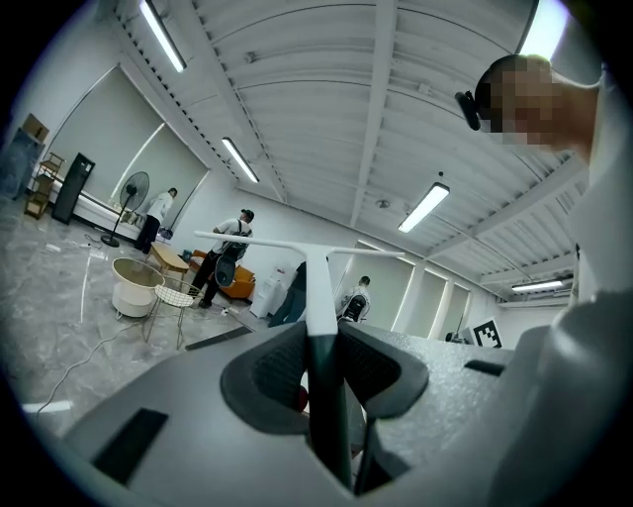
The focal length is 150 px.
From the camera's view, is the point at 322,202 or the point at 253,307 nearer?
the point at 253,307

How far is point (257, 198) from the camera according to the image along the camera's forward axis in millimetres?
3968

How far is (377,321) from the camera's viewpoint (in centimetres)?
299.6

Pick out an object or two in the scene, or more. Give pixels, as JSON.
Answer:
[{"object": "white blade", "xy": [298, 245]}]

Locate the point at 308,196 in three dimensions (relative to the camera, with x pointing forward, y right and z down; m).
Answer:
(3.275, -0.245, -1.232)

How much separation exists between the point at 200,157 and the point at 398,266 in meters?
5.46

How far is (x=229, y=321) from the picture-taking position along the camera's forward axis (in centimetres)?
203.4

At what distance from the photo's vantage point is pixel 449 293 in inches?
112.49

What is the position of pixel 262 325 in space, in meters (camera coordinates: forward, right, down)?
(2.525, -1.052, 1.397)

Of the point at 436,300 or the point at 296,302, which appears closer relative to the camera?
the point at 296,302

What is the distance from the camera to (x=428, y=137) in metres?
1.03

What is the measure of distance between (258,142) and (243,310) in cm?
313.1

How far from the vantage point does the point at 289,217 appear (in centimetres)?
372.6

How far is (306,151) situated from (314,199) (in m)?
1.34

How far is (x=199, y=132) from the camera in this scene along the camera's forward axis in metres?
2.27

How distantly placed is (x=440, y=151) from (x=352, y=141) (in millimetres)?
977

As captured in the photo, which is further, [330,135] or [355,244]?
[355,244]

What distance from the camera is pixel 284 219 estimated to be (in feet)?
12.21
